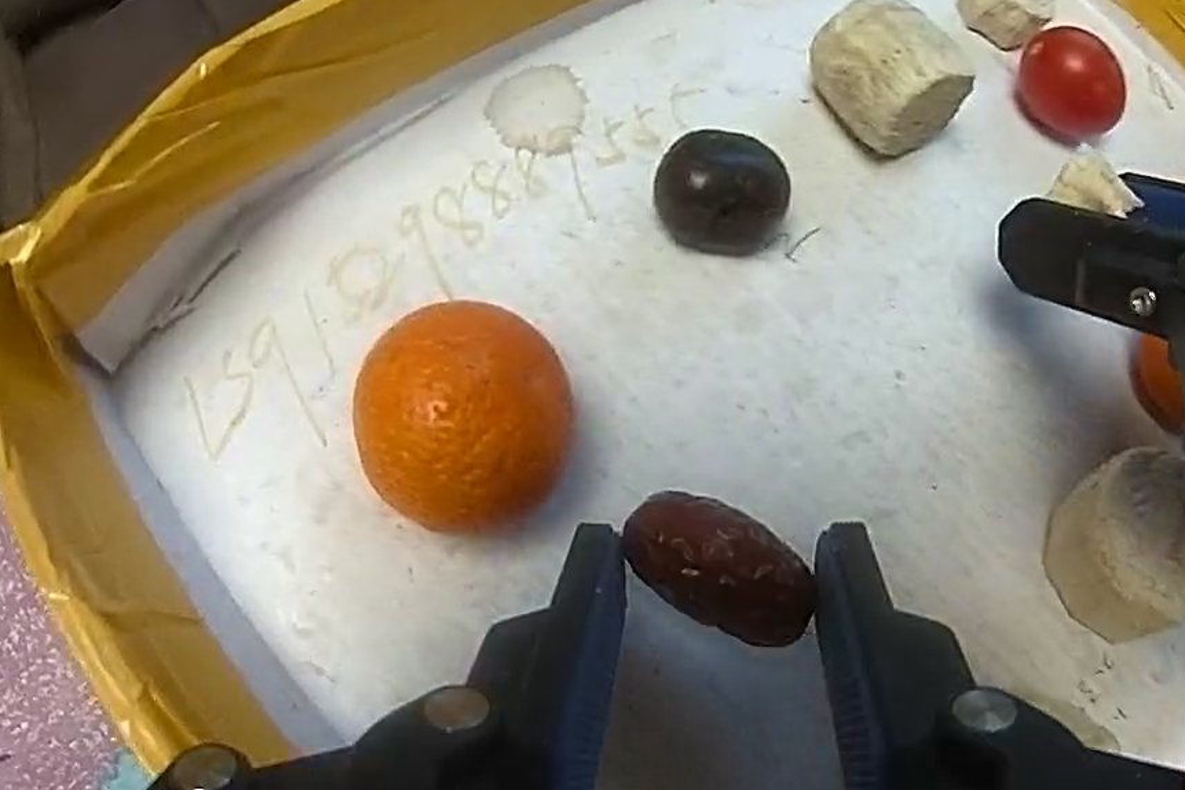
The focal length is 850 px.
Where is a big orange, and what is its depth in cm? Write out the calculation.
Location: (464, 409)
Edges: (463, 300), (463, 530)
Apparent size = 530 − 300 = 230 px
Actual size ≈ 3.3 cm
Distance = focal length × actual size ÷ apparent size = 850 × 3.3 ÷ 230 = 12.2 cm
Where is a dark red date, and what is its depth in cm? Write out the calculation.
Location: (709, 558)
Edges: (692, 617), (749, 516)
Apparent size = √((749 − 692)² + (617 − 516)²) = 116 px
Actual size ≈ 1.7 cm
Distance = focal length × actual size ÷ apparent size = 850 × 1.7 ÷ 116 = 12.5 cm
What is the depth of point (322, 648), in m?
0.117
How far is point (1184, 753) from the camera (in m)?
0.146
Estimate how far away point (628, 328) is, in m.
0.157
